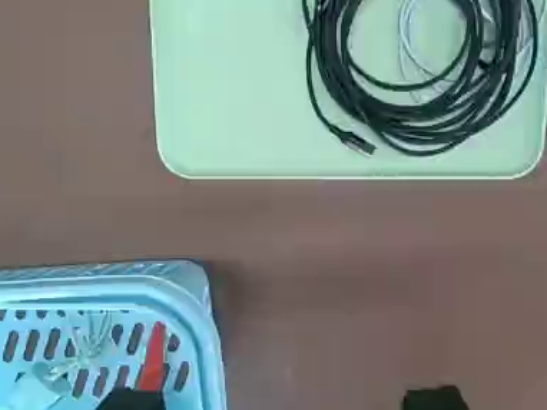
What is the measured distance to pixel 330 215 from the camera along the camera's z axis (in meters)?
0.559

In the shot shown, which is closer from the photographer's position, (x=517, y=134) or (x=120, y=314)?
(x=517, y=134)

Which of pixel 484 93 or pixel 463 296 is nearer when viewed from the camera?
pixel 484 93

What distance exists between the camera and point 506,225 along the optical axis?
1.806 ft

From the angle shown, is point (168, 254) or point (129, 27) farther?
point (168, 254)

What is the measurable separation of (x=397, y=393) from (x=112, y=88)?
0.430 m

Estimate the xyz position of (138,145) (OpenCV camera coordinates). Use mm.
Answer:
(-131, -58, 557)

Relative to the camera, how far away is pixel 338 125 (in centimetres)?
54.2

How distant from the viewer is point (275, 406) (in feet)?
1.963

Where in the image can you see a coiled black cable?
[418,39]

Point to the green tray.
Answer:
(226, 73)

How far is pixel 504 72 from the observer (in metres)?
0.504

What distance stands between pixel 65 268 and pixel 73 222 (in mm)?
47

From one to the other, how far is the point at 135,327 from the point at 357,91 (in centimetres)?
33.4

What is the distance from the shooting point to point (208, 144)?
0.552 metres

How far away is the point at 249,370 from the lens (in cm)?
59.3

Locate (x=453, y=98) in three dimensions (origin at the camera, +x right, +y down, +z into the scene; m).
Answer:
(0.172, -0.102, 0.520)

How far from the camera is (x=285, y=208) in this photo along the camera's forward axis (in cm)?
56.0

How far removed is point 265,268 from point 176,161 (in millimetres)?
139
